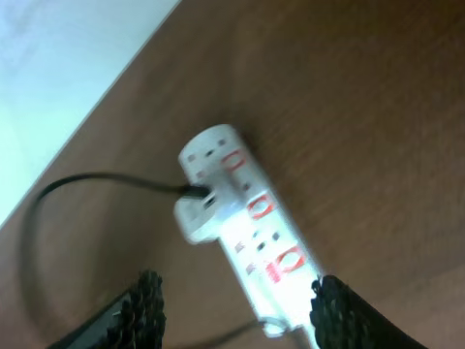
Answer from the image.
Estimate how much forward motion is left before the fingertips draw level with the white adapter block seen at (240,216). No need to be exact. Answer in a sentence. The along-axis distance from the fingertips to the white adapter block seen at (240,216) works out to 18 cm.
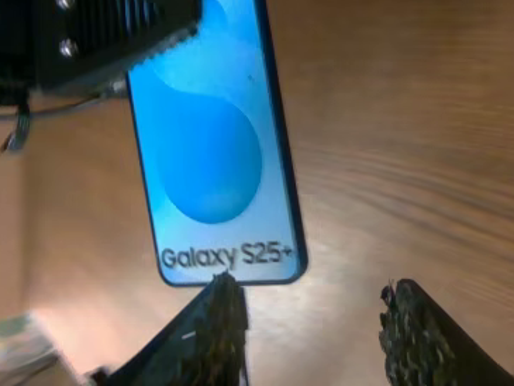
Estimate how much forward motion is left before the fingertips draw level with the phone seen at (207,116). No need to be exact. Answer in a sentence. The along-axis distance from the fingertips to the phone seen at (207,116) works out to 11 cm.
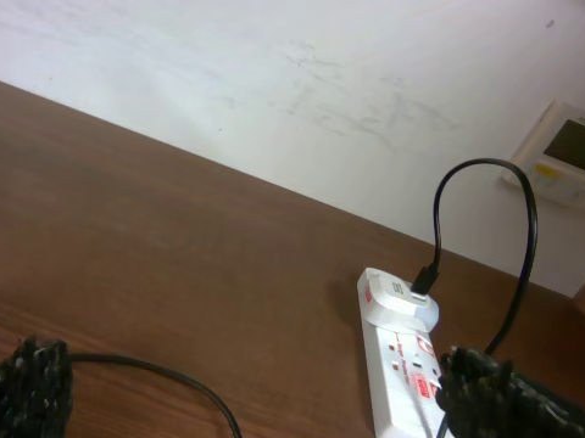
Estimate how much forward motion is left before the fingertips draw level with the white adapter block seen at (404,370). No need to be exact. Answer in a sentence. The along-axis distance from the fingertips to the white adapter block seen at (404,370) works out to 18 cm.
